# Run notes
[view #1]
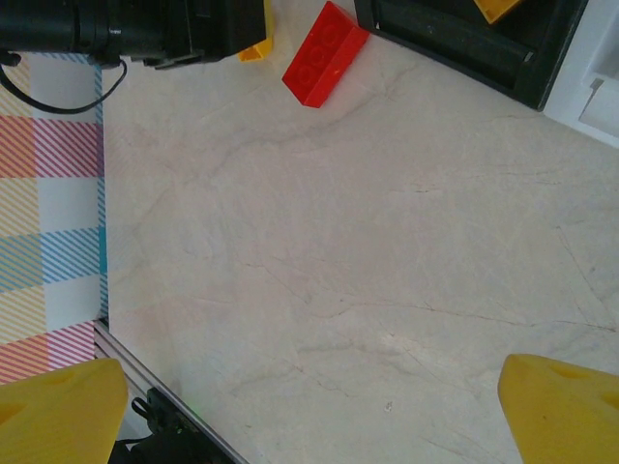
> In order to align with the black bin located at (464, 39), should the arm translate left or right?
Right.
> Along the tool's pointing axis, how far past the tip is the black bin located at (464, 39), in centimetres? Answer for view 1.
14.1 cm.
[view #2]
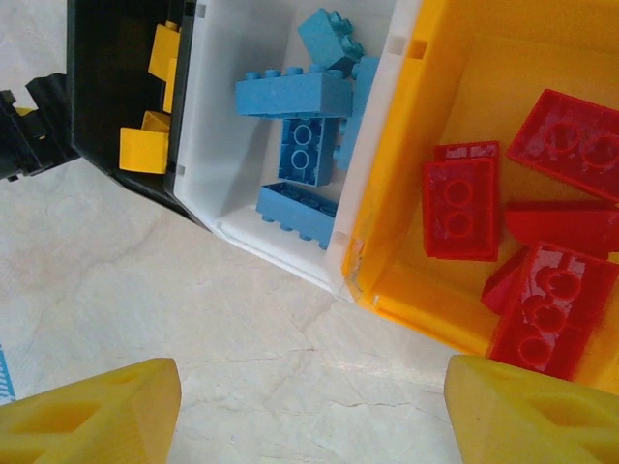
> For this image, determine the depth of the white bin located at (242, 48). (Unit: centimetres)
22.3 cm.
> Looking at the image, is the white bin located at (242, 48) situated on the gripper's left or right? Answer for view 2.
Left.
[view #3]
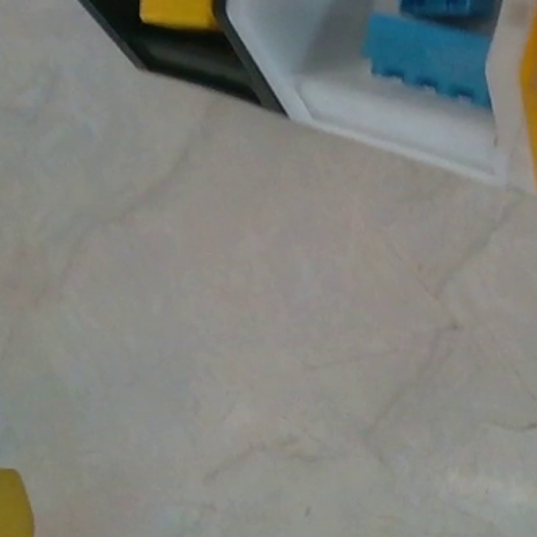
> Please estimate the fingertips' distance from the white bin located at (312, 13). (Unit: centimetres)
21.1 cm.
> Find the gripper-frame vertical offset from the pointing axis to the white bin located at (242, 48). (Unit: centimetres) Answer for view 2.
7.2 cm up.
